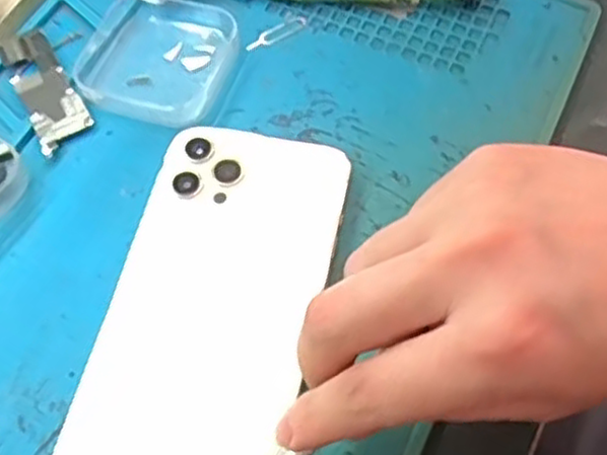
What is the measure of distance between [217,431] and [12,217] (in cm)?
13.0

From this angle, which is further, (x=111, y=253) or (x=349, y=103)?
(x=349, y=103)

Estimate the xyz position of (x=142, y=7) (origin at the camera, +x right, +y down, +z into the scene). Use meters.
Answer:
(-0.077, -0.106, 0.364)

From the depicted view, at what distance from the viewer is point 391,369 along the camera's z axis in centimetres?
19.6

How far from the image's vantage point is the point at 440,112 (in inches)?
12.95

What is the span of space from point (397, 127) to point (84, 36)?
15.7cm

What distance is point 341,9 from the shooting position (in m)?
0.363

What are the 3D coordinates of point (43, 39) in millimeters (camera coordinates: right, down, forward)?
(-123, -89, 359)

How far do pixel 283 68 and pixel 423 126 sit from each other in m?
0.072

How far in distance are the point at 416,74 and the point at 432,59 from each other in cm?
1.2

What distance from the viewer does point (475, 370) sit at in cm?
18.0

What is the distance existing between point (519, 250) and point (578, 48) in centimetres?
19.4

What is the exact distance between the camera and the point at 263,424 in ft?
0.846

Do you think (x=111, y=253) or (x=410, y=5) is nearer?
(x=111, y=253)

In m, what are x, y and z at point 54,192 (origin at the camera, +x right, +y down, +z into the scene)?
(-0.105, -0.015, 0.320)

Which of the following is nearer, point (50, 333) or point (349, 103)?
point (50, 333)

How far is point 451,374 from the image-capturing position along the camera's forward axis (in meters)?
0.184

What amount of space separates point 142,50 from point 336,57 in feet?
0.299

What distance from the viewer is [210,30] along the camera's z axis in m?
0.356

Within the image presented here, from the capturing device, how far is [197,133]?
12.51 inches

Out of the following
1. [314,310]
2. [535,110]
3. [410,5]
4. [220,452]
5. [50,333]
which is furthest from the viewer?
[410,5]

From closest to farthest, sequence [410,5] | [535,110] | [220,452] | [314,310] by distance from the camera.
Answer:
[314,310] < [220,452] < [535,110] < [410,5]

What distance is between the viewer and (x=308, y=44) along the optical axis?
0.355 m
